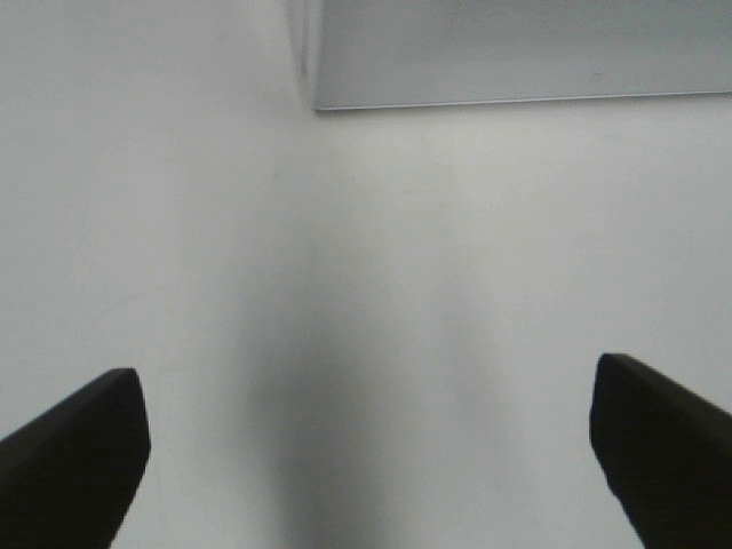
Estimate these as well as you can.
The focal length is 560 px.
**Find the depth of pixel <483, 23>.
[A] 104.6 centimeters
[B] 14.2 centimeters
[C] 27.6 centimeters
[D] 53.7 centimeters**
[C]

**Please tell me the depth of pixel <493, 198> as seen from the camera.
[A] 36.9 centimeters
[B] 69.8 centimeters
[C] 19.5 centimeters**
[A]

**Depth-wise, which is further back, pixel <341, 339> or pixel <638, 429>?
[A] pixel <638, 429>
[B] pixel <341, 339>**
[B]

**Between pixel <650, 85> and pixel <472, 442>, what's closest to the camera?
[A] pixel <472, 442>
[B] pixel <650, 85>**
[A]

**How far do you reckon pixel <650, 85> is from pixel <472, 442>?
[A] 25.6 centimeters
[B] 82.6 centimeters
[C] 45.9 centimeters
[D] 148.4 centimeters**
[A]

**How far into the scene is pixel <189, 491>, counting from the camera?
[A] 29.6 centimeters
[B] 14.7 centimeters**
[A]

